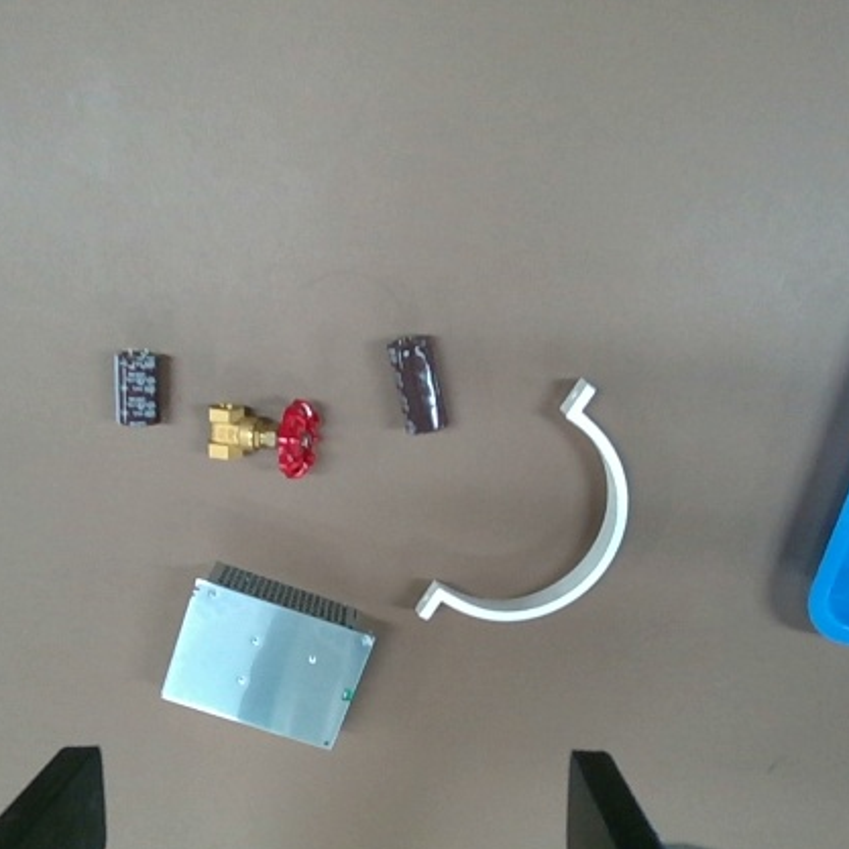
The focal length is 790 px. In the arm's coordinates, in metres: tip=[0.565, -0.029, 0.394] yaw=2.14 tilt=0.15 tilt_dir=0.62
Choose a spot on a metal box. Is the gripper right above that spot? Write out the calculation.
Metal box: pixel (271, 654)
Where the gripper would land: (365, 446)
Gap right in the picture ≈ -0.068 m
Gap up in the picture ≈ -0.141 m
Picture right, in the arm's axes = (cos(yaw), sin(yaw)) = (cos(2.14), sin(2.14)) = (-0.539, 0.842)
Picture up, in the arm's axes = (-sin(yaw), cos(yaw)) = (-0.842, -0.539)
Move = gap right * picture right + gap up * picture up = -0.068 * (-0.539, 0.842) + (-0.141) * (-0.842, -0.539) = (0.155, 0.019) m
New position = tip + move = (0.565, -0.029) + (0.155, 0.019) = (0.720, -0.010) m
Distance to move = sqrt(0.155^2 + 0.019^2) = 0.156 m
Lined up (within 0.02 m)? 0.156 >= 0.02, so no
